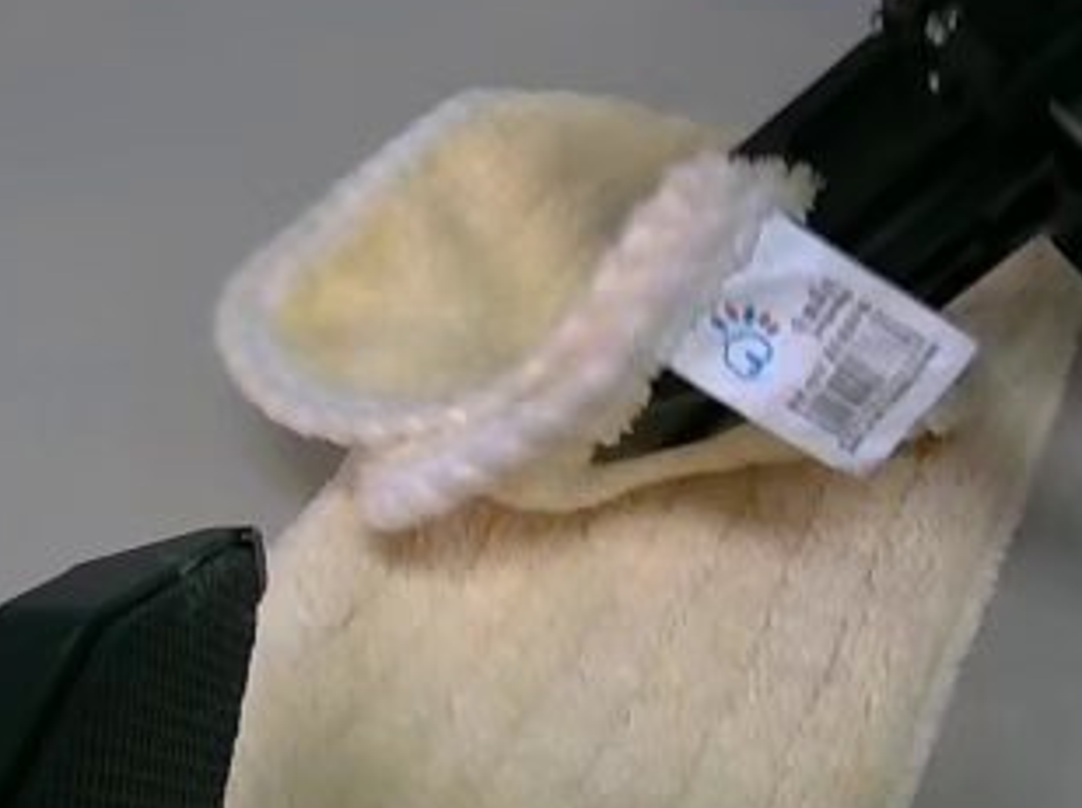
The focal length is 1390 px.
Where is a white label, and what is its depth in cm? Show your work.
Location: (814, 344)
Opposite edges: (724, 290), (921, 418)
Apparent span = sqrt((921 - 724)**2 + (418 - 290)**2) = 235 px
True span ~ 3.3 cm
Distance from the camera = focal length * true span / apparent span = 1390 * 3.3 / 235 = 19.5 cm
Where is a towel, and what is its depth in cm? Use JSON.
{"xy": [583, 753], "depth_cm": 19.6}
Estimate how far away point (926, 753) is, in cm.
19.4
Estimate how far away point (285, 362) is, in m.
0.246
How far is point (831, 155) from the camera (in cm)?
20.0
